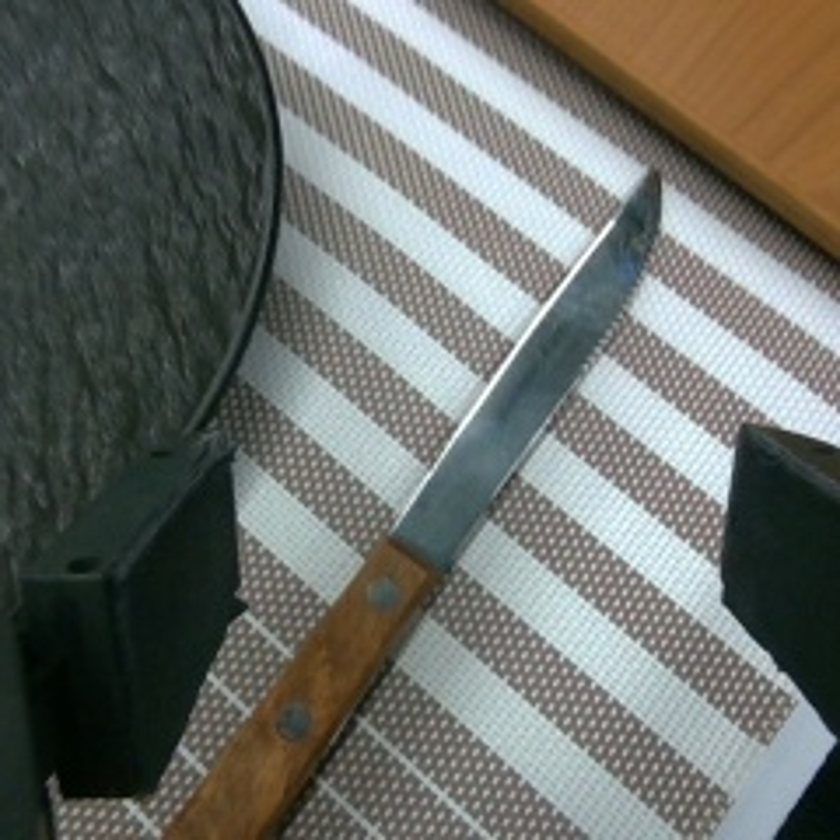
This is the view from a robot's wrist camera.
**Question:** Which edge of the image, left or right, should be trimmed inward to remove the wooden handle while keeping the steel blade?
**Answer:** left

**Question:** For the quickest grab of the wooden handle, should the gripper parked at the left or right edge of the picture be used?
**Answer:** left

